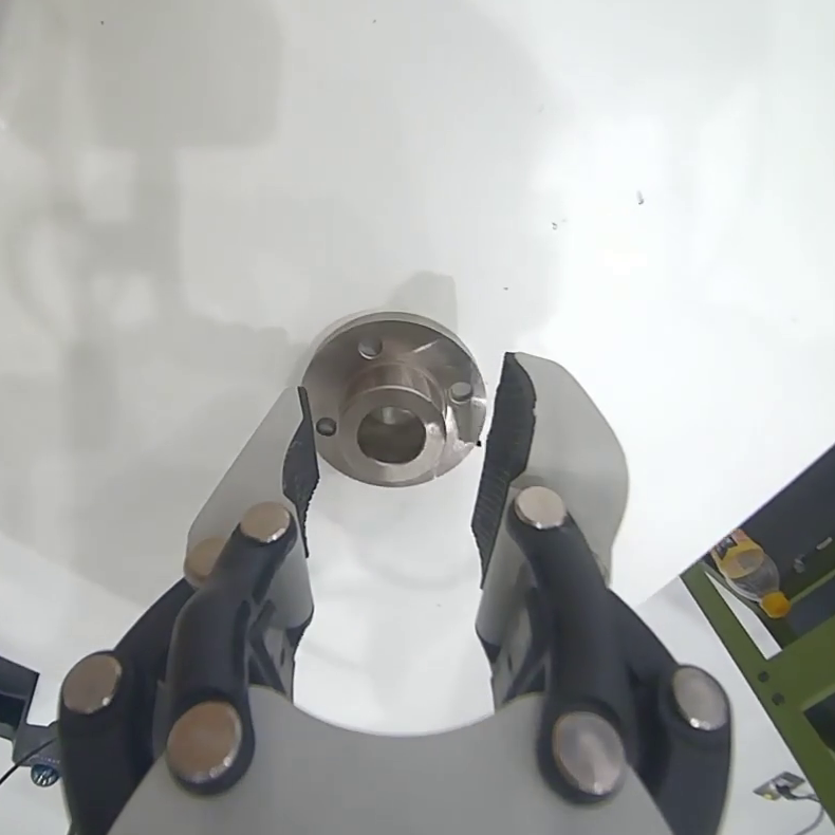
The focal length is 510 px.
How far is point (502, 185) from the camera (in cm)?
13.1
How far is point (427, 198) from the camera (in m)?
0.133
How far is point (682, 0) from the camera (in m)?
0.111
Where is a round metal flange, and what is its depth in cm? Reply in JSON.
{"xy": [396, 389], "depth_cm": 13.1}
